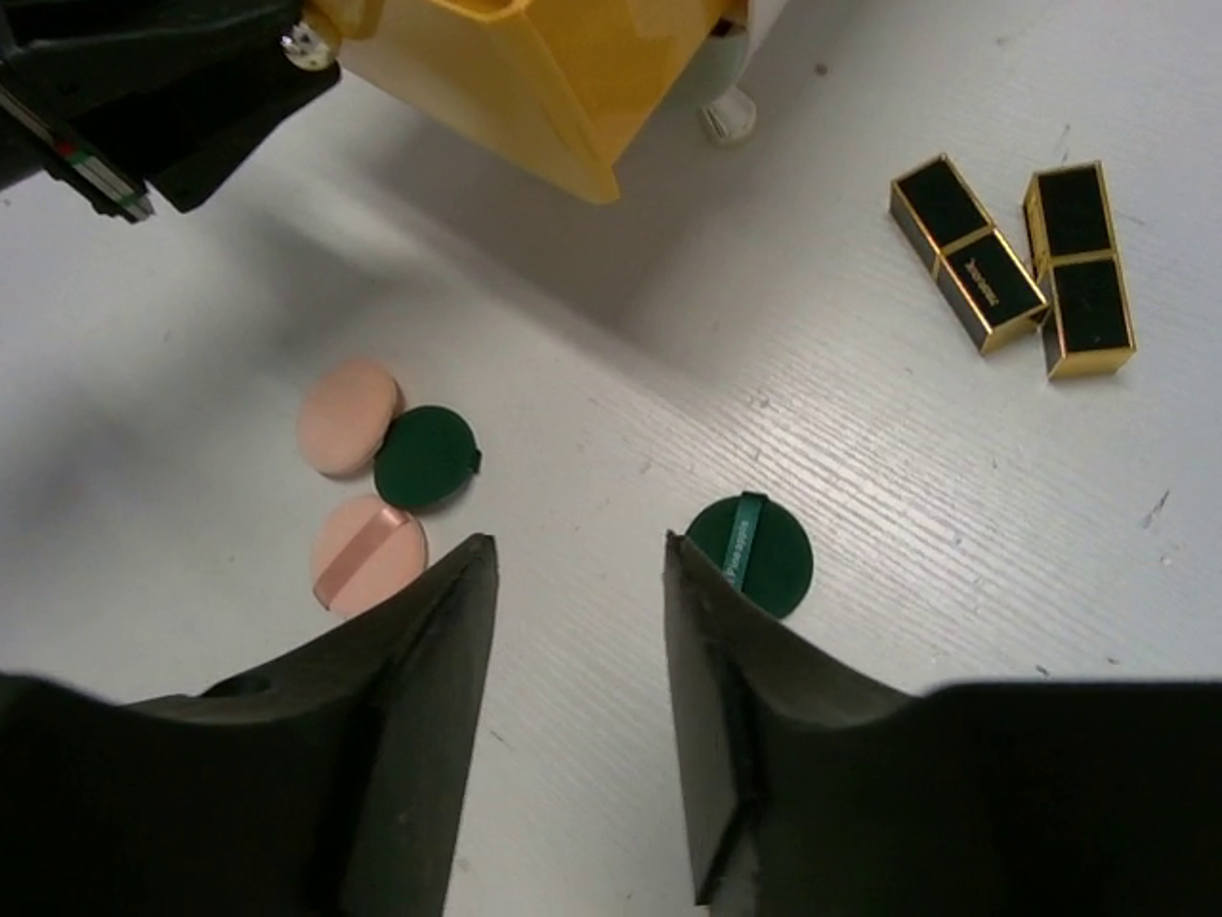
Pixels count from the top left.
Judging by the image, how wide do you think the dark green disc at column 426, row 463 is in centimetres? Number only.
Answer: 5.2
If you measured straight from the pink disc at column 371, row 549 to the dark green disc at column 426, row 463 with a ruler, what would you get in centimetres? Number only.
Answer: 4.7
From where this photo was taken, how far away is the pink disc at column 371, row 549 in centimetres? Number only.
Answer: 34.3
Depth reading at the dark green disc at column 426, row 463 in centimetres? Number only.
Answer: 34.4
